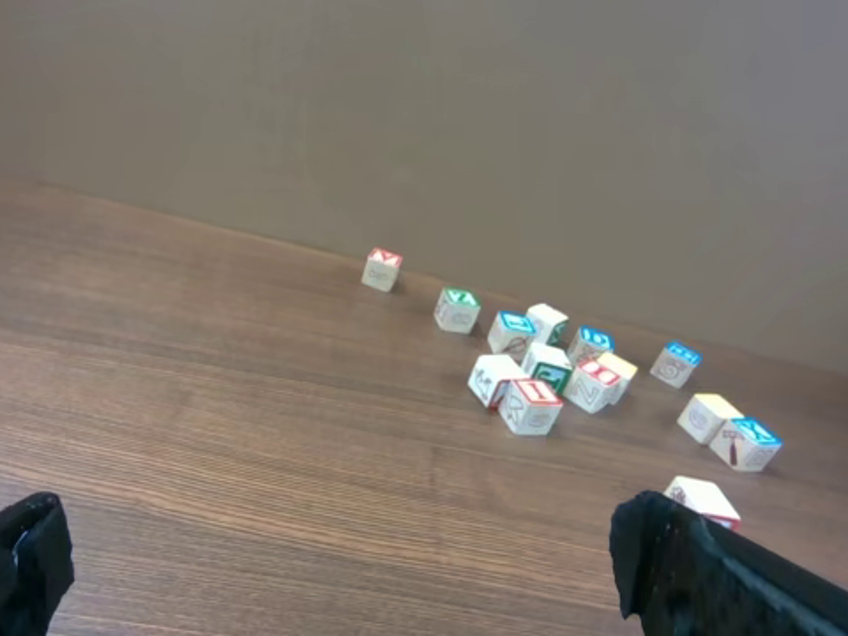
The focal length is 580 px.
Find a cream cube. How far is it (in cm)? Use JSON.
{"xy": [497, 370], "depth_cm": 44.2}
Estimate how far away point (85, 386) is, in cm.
36.0
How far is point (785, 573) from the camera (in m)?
0.066
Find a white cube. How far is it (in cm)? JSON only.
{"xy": [709, 412], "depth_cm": 46.9}
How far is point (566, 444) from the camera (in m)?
0.430
